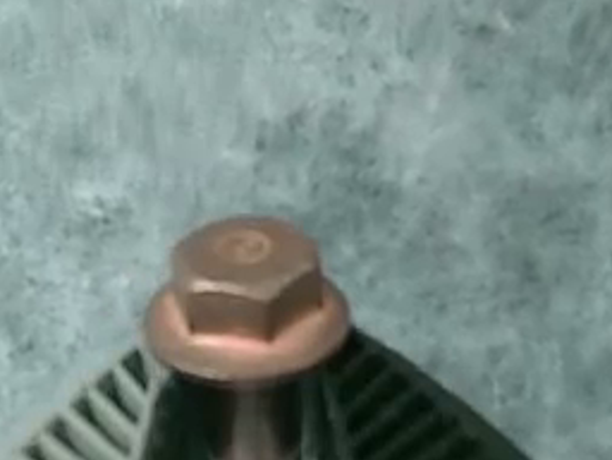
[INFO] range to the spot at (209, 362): 105mm.
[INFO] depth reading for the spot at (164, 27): 130mm.
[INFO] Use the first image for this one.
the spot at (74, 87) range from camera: 130mm.
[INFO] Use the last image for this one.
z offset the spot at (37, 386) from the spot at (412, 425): 31mm.
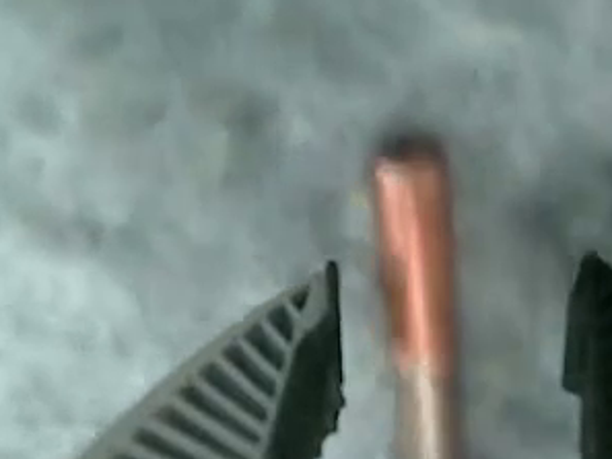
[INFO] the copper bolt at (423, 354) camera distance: 128mm.
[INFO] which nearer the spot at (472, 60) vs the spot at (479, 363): The spot at (472, 60).
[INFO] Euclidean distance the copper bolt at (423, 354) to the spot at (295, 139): 35mm.
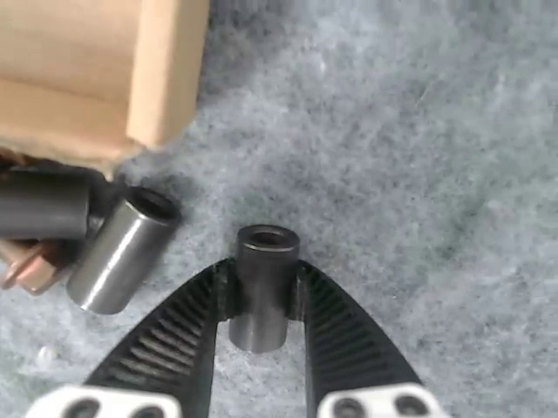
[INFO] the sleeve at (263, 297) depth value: 111mm.
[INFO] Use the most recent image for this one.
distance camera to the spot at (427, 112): 111mm.
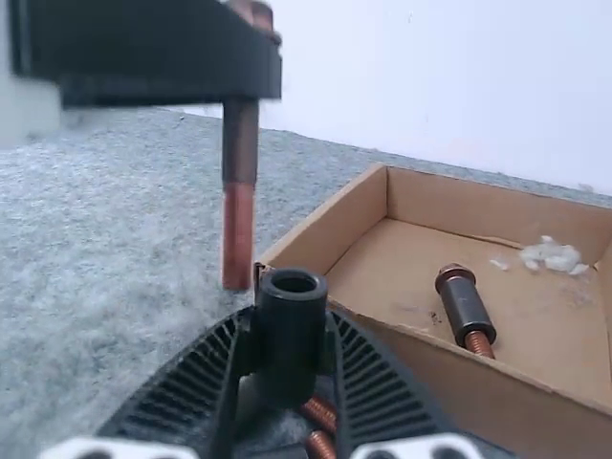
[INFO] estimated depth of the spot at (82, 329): 224mm.
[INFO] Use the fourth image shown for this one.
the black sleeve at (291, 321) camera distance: 115mm.
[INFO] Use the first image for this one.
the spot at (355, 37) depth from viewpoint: 129mm.
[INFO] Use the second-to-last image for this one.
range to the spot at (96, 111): 86mm.
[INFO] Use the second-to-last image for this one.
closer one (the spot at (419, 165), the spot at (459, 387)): The spot at (419, 165).
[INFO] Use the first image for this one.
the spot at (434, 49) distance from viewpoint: 129mm.
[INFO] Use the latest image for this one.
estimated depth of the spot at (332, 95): 520mm.
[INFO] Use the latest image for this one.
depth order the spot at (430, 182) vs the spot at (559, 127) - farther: The spot at (559, 127).
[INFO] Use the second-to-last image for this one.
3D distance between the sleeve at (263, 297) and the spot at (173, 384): 37mm.
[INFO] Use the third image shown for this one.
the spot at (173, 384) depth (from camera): 80mm.
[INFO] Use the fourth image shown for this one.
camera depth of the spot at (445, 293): 248mm.
